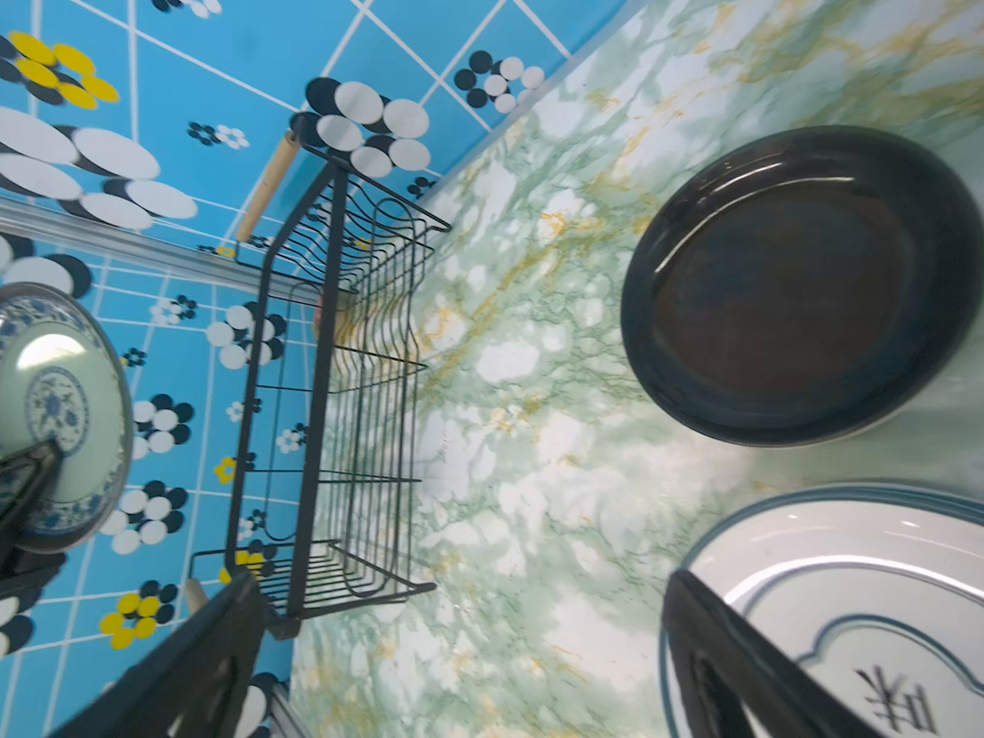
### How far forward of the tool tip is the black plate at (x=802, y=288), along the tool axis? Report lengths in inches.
Still 5.3 inches.

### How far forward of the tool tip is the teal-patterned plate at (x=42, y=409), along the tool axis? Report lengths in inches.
Still 6.5 inches.

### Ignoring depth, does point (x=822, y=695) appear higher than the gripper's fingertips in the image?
No.

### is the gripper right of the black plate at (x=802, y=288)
No.

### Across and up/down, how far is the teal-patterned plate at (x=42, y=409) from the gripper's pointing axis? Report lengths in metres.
The sideways and vertical offset from the gripper's axis to the teal-patterned plate at (x=42, y=409) is 0.267 metres left and 0.059 metres down.

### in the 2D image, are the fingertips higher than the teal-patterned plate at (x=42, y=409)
No.

